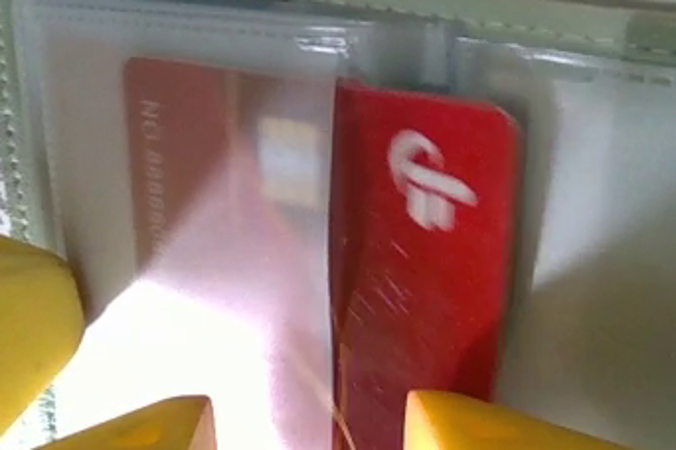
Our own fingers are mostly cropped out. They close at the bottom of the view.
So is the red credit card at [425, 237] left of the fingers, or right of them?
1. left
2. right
2
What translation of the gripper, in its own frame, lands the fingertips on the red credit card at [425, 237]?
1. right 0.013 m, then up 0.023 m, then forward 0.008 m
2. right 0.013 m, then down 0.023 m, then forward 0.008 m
1
